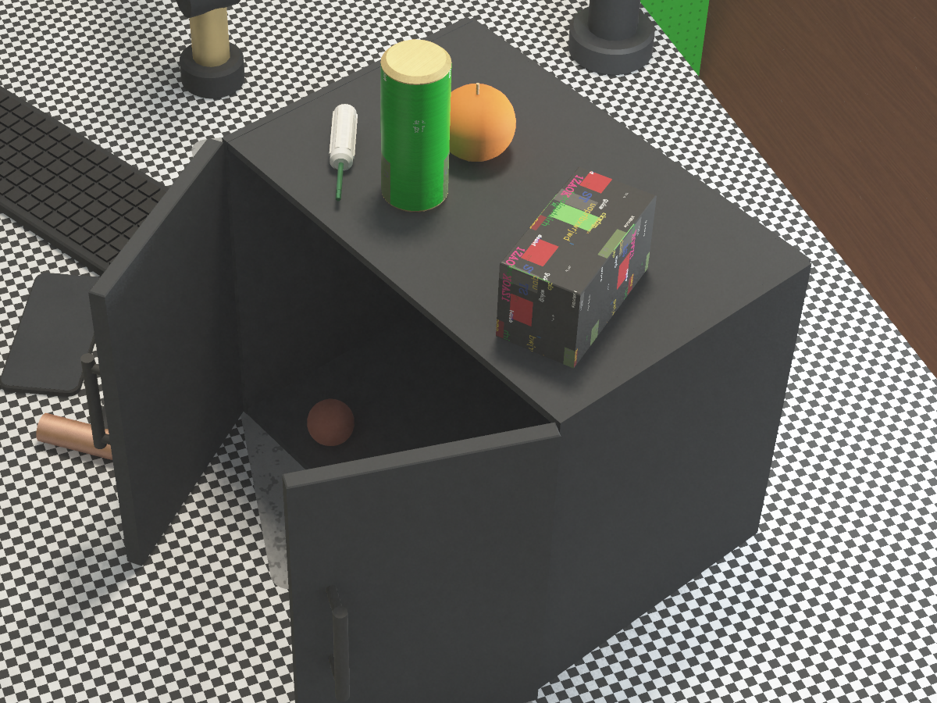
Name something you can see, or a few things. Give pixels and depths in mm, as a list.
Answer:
- phone (51,337): 1942 mm
- can (415,125): 1538 mm

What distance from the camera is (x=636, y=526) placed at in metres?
1.63

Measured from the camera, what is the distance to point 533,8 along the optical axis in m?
2.35

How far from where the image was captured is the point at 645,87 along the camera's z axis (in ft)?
7.38

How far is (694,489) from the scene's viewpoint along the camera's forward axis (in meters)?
1.67

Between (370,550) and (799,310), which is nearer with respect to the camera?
(370,550)

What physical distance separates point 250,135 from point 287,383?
317mm

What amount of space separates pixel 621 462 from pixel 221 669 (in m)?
0.39

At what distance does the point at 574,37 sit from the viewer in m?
2.26

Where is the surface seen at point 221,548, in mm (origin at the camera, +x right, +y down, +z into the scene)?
(-215, 172, 1778)

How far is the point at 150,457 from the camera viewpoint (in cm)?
170.6

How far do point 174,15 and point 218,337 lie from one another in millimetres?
668

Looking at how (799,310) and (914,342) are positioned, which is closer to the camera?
(799,310)

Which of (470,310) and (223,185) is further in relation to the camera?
(223,185)

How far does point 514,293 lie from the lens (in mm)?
1470

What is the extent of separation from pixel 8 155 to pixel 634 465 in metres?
0.86

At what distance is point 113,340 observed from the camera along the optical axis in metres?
1.57

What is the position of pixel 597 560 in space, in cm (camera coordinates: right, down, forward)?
(10.3, 16.6, 162.0)
